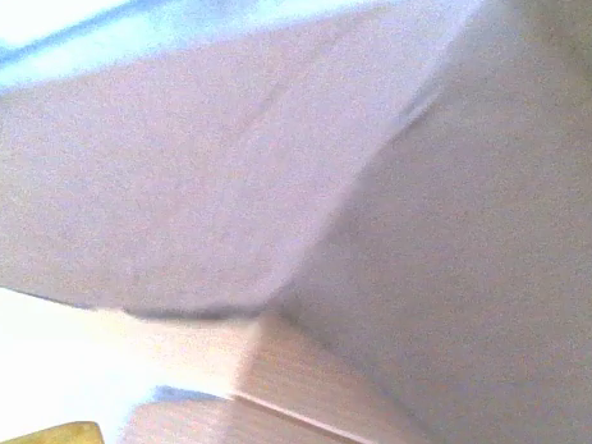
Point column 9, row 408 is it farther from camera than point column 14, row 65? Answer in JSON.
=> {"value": false}
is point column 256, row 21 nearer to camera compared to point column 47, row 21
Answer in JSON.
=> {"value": true}
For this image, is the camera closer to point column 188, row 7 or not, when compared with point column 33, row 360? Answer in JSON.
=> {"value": false}
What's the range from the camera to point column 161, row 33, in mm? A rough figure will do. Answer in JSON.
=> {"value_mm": 419}
